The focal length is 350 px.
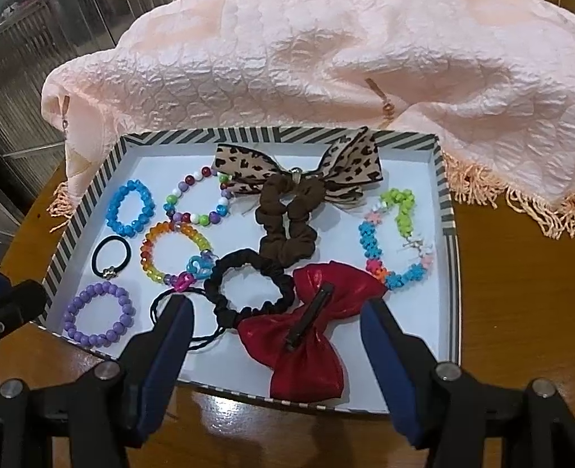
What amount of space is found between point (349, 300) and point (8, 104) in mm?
1118

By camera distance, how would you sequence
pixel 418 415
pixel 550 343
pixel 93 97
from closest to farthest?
pixel 418 415, pixel 550 343, pixel 93 97

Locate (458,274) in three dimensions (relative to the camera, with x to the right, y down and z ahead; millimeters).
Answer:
(113, 28, 208)

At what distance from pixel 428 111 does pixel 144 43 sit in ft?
1.012

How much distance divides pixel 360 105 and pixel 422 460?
0.311 m

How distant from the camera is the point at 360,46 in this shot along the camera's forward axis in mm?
307

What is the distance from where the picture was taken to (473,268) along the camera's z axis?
0.249 m

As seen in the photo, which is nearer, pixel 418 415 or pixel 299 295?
pixel 418 415

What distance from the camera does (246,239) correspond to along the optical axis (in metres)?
0.289

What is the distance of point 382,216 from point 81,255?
0.929 feet

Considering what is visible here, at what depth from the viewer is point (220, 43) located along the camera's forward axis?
295 mm

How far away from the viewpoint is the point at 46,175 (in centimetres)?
101.1

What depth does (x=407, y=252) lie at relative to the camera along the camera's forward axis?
0.853 ft

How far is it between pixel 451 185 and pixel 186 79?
27.7cm

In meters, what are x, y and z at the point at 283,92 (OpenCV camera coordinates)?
(-0.003, -0.133, 0.307)

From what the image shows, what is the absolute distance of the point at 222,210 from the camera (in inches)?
11.82

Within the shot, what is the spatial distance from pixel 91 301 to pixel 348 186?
25.4 centimetres

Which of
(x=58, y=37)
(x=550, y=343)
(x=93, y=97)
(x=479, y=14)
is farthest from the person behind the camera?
(x=58, y=37)

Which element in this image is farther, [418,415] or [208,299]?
[208,299]

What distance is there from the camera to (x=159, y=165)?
357 millimetres

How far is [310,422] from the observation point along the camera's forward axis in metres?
0.205

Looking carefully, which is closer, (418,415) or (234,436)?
(418,415)

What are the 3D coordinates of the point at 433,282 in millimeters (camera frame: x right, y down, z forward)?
(110, 38, 243)
